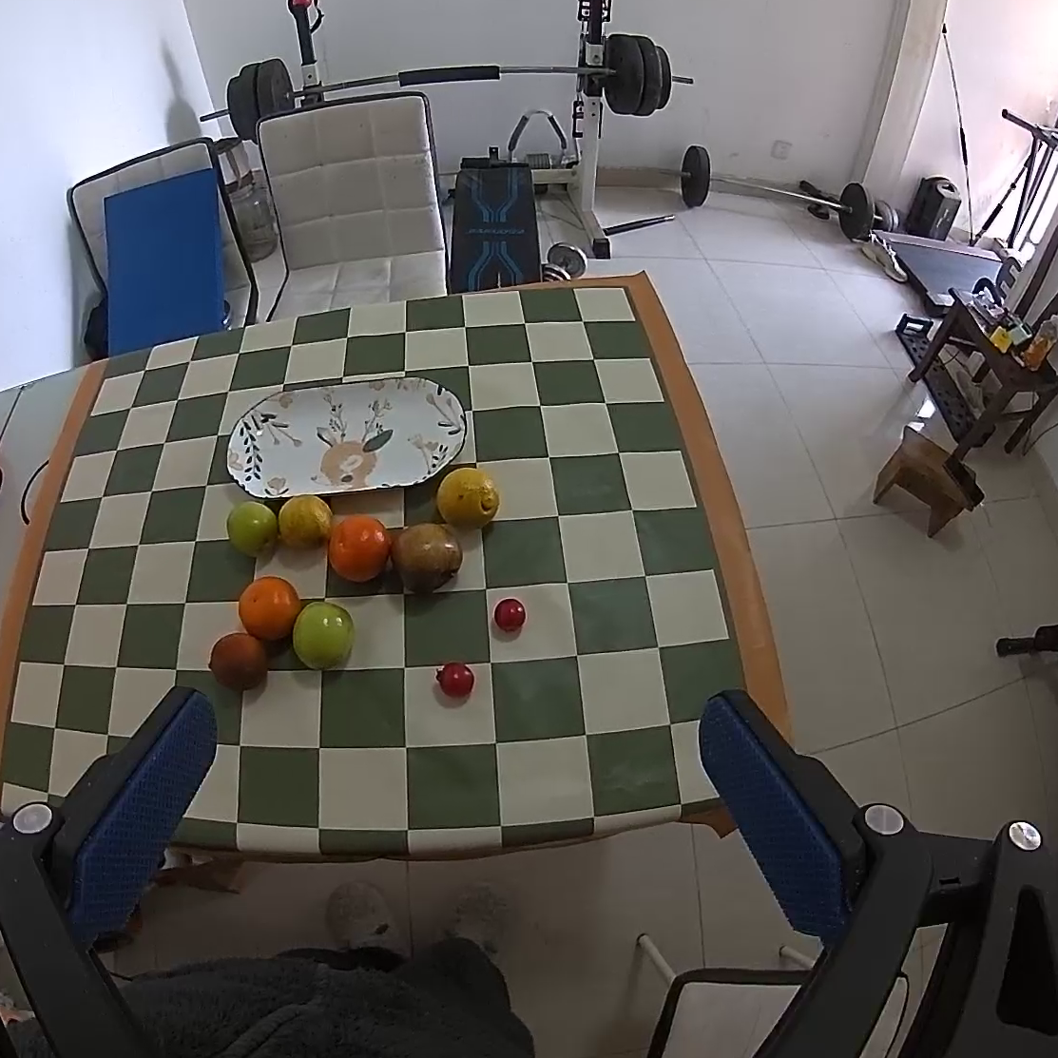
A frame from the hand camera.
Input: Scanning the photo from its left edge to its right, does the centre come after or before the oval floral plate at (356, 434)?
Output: after
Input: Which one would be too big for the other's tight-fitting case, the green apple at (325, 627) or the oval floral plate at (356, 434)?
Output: the oval floral plate
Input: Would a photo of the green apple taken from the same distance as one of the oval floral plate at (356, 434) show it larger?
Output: no
